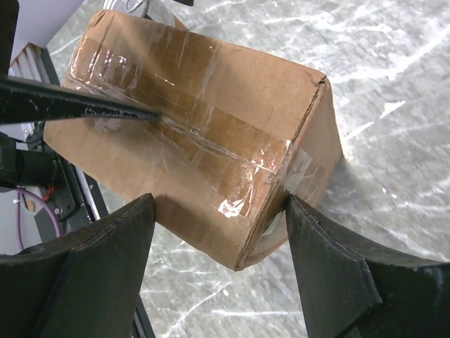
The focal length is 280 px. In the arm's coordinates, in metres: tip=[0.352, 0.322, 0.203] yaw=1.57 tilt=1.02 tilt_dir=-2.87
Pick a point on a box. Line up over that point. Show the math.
Box: pixel (244, 136)
Spot straight below the gripper: (220, 201)
Offset right in the image ~ 0.020 m
Offset up in the image ~ 0.031 m
Image right, in the arm's axes = (cos(yaw), sin(yaw)) = (cos(1.57), sin(1.57)) = (0.001, 1.000)
Image up, in the arm's axes = (-sin(yaw), cos(yaw)) = (-1.000, 0.001)
Move = offset right * image right + offset up * image up = 0.020 * (0.001, 1.000) + 0.031 * (-1.000, 0.001) = (-0.031, 0.020) m
New position = tip + move = (0.352, 0.322) + (-0.031, 0.020) = (0.321, 0.342) m
Distance to move = sqrt((-0.031)**2 + 0.020**2) = 0.037 m
Lined up to begin with (within 0.02 m)? 0.037 >= 0.02, so no
